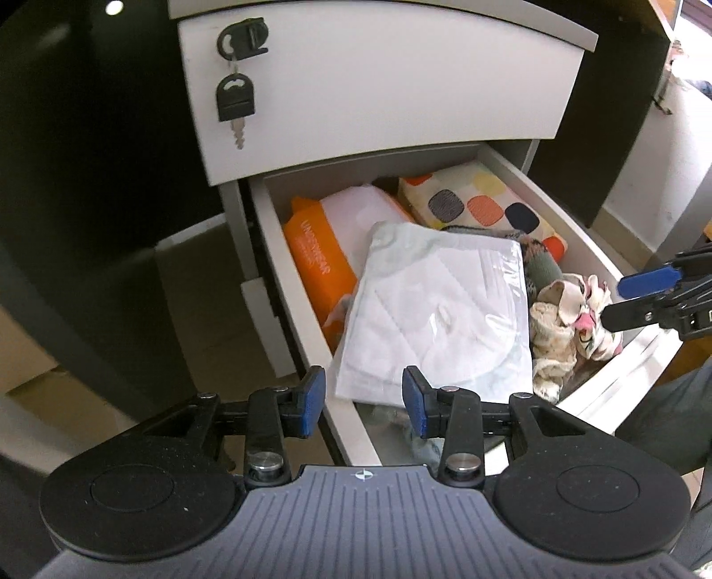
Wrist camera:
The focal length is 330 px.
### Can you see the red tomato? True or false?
false

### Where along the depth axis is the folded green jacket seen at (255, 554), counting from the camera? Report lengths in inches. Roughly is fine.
I don't see the folded green jacket anywhere in the frame.

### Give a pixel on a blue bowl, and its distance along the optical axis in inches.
No blue bowl in view, so I can't say.

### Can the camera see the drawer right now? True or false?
true

